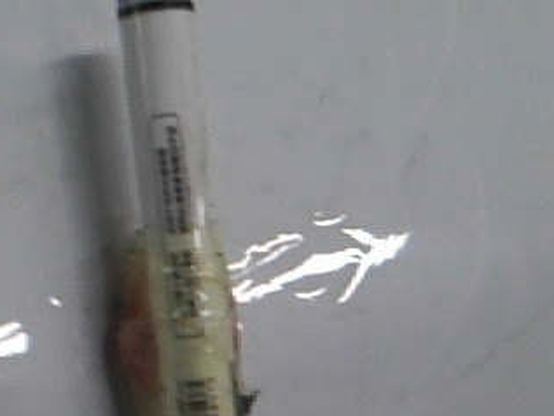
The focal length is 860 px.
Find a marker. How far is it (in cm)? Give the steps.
Location: (201, 402)
Opposite edges: (146, 311), (234, 304)
Size in the image = sqrt((234 - 146)^2 + (311 - 304)^2) = 88 px
Real size: about 1.7 cm
Distance from the camera = focal length * real size / size in the image = 860 * 1.7 / 88 = 16.6 cm
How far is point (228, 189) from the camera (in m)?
0.20
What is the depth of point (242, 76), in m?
0.20
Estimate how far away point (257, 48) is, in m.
0.21
